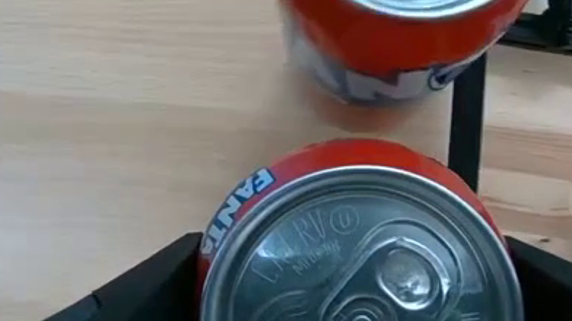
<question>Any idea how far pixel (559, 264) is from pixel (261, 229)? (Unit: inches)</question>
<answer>2.2in.</answer>
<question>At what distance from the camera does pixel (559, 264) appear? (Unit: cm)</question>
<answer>8.4cm.</answer>
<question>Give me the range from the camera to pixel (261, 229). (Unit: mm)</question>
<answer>79mm.</answer>
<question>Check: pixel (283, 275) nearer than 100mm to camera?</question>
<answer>Yes.</answer>
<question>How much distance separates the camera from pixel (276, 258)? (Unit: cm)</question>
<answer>7.7cm.</answer>
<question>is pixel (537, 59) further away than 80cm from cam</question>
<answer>No.</answer>
